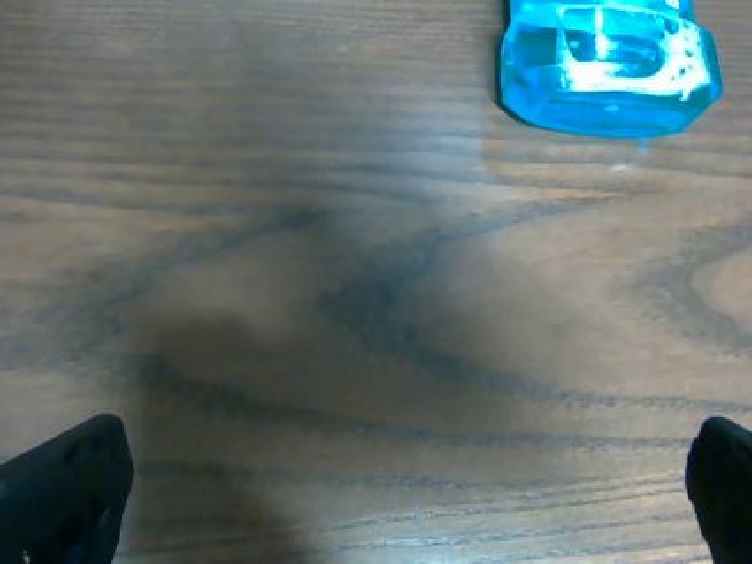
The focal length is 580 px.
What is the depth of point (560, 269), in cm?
19.8
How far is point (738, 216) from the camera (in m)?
0.215
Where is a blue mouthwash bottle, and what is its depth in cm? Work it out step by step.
Position in the image: (609, 34)
Opposite edges: (503, 33), (710, 33)
Size in pixels = 710 - 503 = 207 px
Real size ≈ 7.1 cm
Distance from the camera = focal length × real size / size in pixels = 580 × 7.1 / 207 = 19.9 cm
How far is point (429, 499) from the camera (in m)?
0.169
